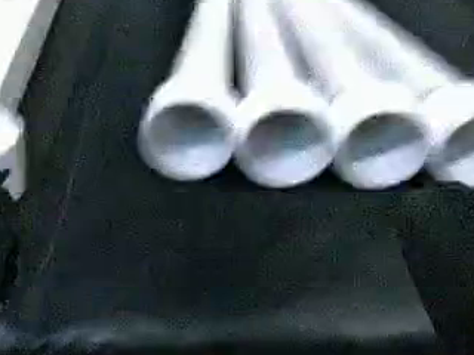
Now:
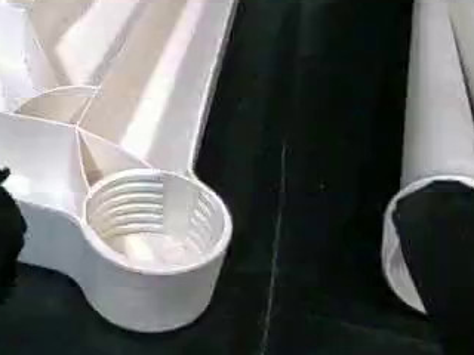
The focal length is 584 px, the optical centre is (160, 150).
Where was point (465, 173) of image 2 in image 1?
[202, 73]
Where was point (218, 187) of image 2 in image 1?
[33, 125]
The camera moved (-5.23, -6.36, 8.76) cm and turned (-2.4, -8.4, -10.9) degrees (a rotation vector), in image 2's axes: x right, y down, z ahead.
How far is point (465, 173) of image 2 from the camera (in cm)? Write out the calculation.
Match in image 1: (202, 73)
Lens distortion: small
Without the rotation = (202, 73) rotated by (2.4, 8.4, 10.9) degrees = (306, 64)
Parallax in x = 306 - 465 = -159 px
Pixels from centre = 306 - 160 = 146 px
Depth = (focal length * move right - pixels from centre * move ahead) / parallax = (584 * (-5.23) - 146 * 8.76) / (-159) = (-3054.32 - 1278.96) / (-159) = -4333.28 / (-159) = 27.3 cm
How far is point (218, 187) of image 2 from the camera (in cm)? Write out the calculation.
Match in image 1: (33, 125)
Lens distortion: small
Without the rotation = (33, 125) rotated by (2.4, 8.4, 10.9) degrees = (129, 86)
Parallax in y = 86 - 187 = -101 px
Pixels from centre = 86 - 150 = -64 px
Depth = (focal length * move down - pixels from centre * move ahead) / parallax = (584 * (-6.36) - (-64) * 8.76) / (-101) = (-3714.24 - (-560.64)) / (-101) = -3153.6 / (-101) = 31.2 cm
